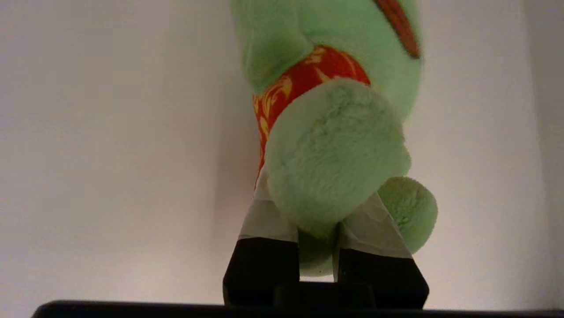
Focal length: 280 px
| range to the surface at (551, 286) | 21.5 cm |
| est. distance the surface at (78, 65) to the surface at (524, 178) | 32.9 cm |
| the surface at (78, 65) range from camera | 16.5 cm |
